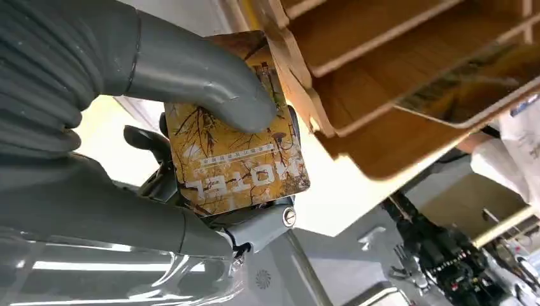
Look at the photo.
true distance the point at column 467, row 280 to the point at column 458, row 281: 0.04 metres.
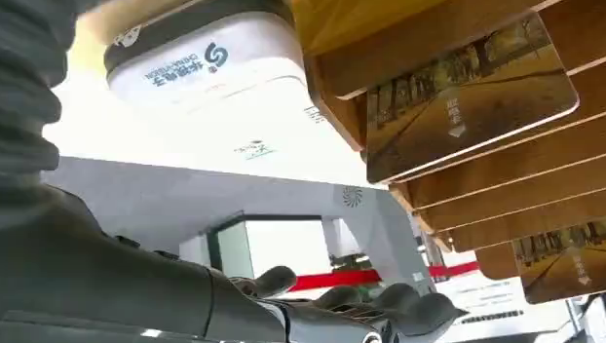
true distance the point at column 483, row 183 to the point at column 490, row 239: 0.05 metres.
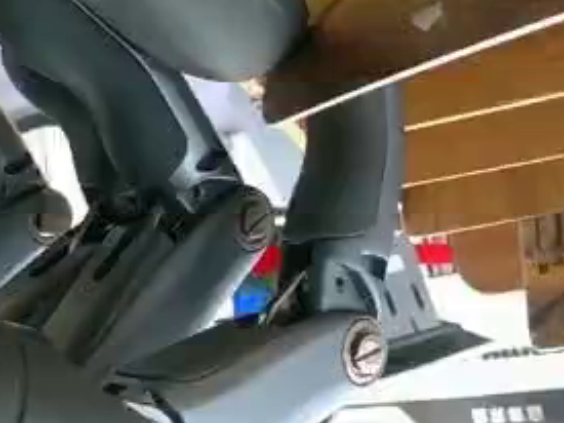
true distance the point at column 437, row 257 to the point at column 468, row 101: 1.89 metres.
